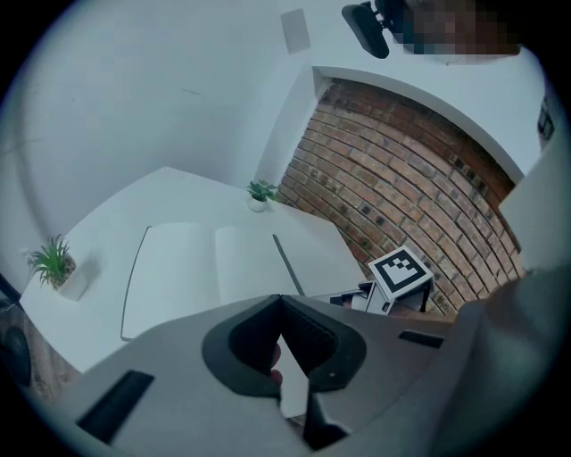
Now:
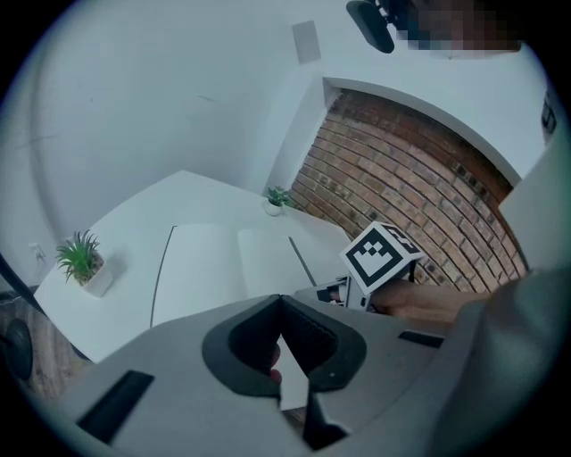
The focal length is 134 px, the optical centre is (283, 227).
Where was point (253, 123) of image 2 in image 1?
[239, 115]
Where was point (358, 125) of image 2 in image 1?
[349, 115]
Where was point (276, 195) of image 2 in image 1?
[259, 190]
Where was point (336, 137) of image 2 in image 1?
[327, 128]
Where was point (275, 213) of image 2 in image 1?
[259, 209]
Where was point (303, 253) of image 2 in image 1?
[288, 251]
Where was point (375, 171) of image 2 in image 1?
[367, 164]
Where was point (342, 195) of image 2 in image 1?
[333, 189]
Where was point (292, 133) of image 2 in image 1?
[280, 125]
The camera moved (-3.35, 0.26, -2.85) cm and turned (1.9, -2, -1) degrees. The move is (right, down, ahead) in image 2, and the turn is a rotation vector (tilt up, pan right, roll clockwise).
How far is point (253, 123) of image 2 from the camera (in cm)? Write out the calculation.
Match in image 1: (239, 115)
Lens distortion: too large to triangulate
Depth by eye ≈ 58.4 cm
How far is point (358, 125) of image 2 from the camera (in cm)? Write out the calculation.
Match in image 1: (349, 115)
Lens distortion: too large to triangulate
Depth by eye ≈ 53.5 cm
